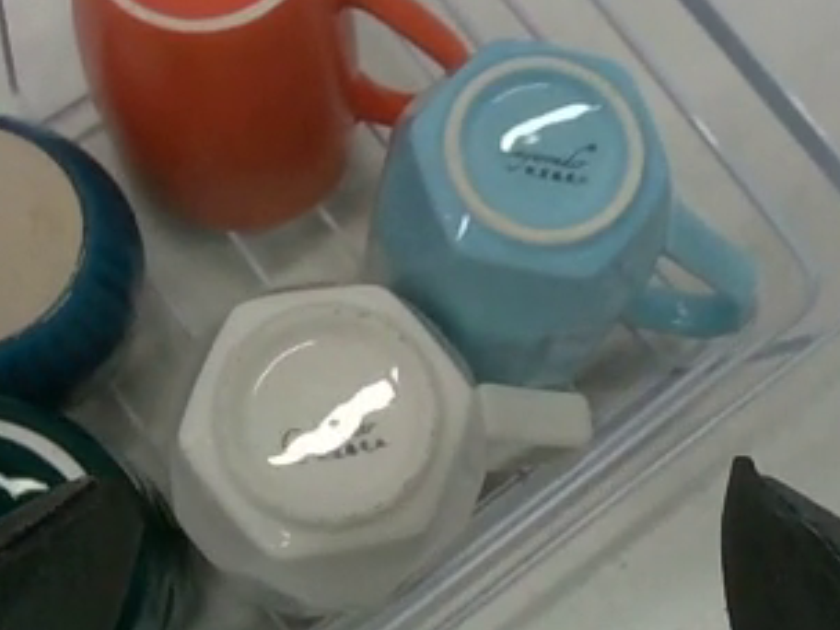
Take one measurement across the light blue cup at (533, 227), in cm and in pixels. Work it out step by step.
Real size: about 7.5 cm
Opposite edges: (440, 85), (606, 336)
Apparent size = sqrt((606 - 440)^2 + (336 - 85)^2) = 301 px
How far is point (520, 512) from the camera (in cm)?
36.1
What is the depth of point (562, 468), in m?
0.365
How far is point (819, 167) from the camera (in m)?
0.403
